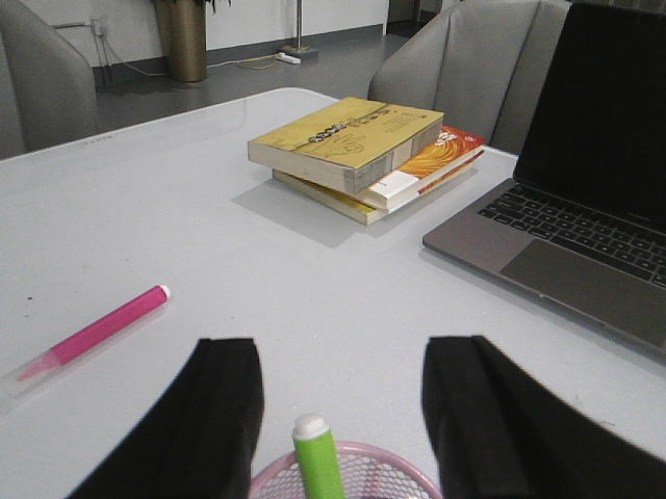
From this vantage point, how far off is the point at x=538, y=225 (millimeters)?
546 millimeters or so.
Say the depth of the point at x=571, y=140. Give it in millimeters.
Roughly 586 millimeters.
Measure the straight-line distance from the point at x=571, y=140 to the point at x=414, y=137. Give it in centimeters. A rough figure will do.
They're about 18 centimeters apart.
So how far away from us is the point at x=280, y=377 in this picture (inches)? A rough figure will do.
Its depth is about 14 inches.
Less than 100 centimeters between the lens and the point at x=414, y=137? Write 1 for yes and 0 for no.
1
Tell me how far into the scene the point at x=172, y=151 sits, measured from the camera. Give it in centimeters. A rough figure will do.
I'd estimate 68 centimeters.
